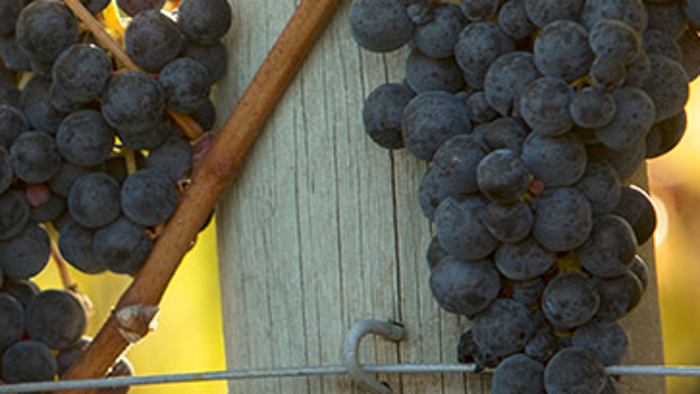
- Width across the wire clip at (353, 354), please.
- roughly 1.5 centimeters
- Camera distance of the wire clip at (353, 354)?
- roughly 49.9 centimeters
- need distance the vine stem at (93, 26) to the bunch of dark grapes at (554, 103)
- roughly 13.9 centimeters
